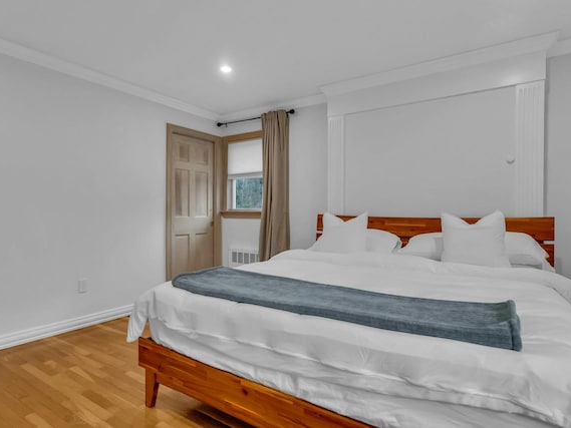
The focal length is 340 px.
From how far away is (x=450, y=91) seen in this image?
3262 millimetres

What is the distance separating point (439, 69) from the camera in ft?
10.8

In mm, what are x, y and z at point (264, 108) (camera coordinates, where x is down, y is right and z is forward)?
(-1393, -281, 4525)

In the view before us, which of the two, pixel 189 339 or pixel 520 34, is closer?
pixel 189 339

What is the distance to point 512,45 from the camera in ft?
9.61

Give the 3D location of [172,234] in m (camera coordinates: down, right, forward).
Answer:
(0.25, -1.42, 4.25)

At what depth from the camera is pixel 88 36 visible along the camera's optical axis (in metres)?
2.68

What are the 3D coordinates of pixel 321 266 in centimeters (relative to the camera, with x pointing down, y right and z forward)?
(39, 27, 258)

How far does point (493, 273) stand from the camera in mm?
2252

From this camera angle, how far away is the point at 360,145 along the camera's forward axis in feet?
12.3

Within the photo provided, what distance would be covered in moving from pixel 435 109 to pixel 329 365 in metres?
2.89

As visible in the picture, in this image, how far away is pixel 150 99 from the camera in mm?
3943

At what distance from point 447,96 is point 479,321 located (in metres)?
2.63

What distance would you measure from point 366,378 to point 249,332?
0.54 m

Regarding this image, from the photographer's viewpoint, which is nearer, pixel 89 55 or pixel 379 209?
pixel 89 55

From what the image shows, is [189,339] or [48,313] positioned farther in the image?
[48,313]

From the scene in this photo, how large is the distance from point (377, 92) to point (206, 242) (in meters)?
2.91

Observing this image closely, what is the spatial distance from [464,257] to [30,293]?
3561mm

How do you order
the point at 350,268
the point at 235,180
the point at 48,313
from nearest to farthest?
1. the point at 350,268
2. the point at 48,313
3. the point at 235,180

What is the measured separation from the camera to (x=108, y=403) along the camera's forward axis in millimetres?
1967

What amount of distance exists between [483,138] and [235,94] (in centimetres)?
266

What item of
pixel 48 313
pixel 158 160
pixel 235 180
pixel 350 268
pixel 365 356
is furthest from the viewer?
pixel 235 180

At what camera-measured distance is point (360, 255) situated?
279 centimetres
